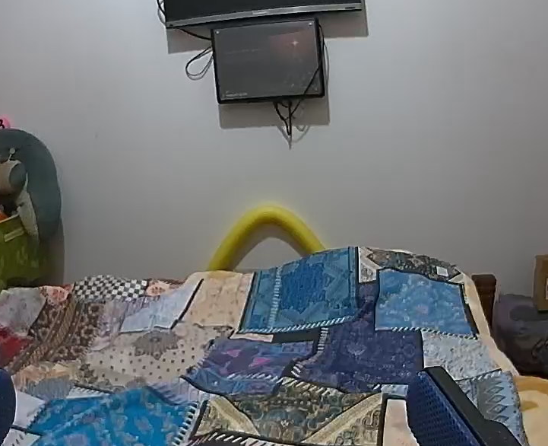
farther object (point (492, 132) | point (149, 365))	point (492, 132)
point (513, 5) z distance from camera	5ft
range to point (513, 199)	6ft
